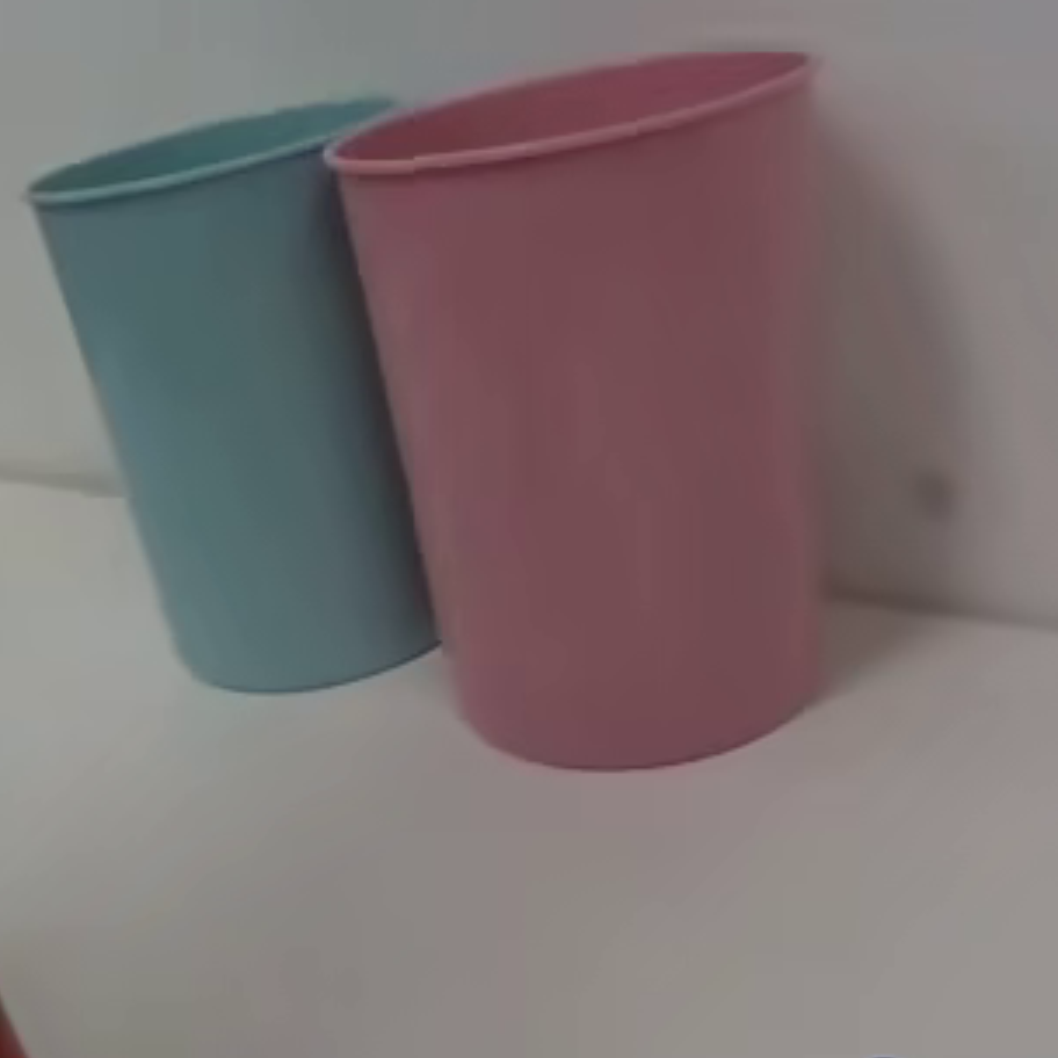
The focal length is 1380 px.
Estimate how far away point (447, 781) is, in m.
0.528
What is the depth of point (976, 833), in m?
0.438
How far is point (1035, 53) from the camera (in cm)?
44.6
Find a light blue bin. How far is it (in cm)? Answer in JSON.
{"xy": [220, 321], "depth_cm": 52.8}
